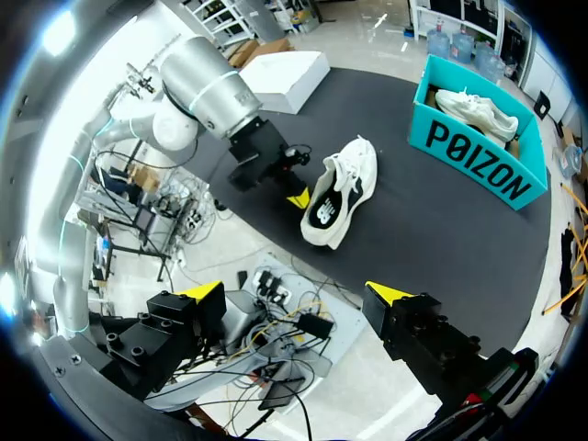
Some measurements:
What's the range from the camera to point (295, 345)?
A) 97.7cm
B) 49.0cm
A
Which would the camera see as farther away: point (426, 240) or the lid at (288, 73)?
A) point (426, 240)
B) the lid at (288, 73)
B
Depth reading at point (186, 221)?
A) 107.9cm
B) 176.0cm
B
